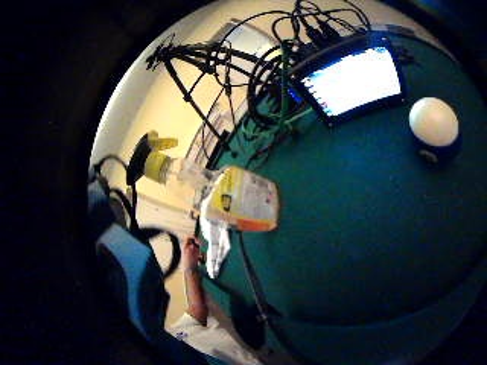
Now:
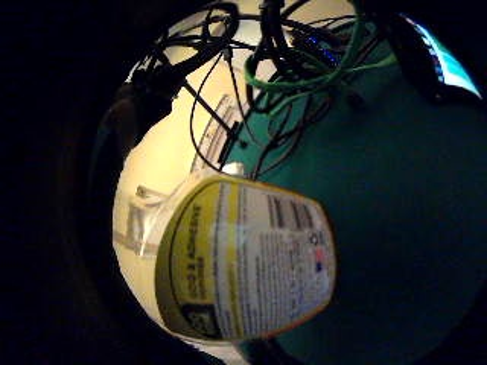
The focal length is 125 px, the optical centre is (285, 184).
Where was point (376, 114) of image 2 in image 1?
[304, 140]
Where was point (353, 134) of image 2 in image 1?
[293, 150]
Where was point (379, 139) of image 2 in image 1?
[302, 152]
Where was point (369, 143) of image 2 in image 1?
[297, 154]
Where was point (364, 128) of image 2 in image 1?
[298, 147]
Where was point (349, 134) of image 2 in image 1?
[291, 150]
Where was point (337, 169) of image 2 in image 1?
[284, 167]
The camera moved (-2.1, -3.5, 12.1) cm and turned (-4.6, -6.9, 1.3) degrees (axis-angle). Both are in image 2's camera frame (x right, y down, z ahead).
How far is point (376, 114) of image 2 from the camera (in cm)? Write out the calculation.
Match in image 1: (304, 140)
Lens distortion: too large to triangulate
Depth ≈ 7.7 cm
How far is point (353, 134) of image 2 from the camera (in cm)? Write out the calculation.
Match in image 1: (293, 150)
Lens distortion: too large to triangulate
Depth ≈ 9.4 cm
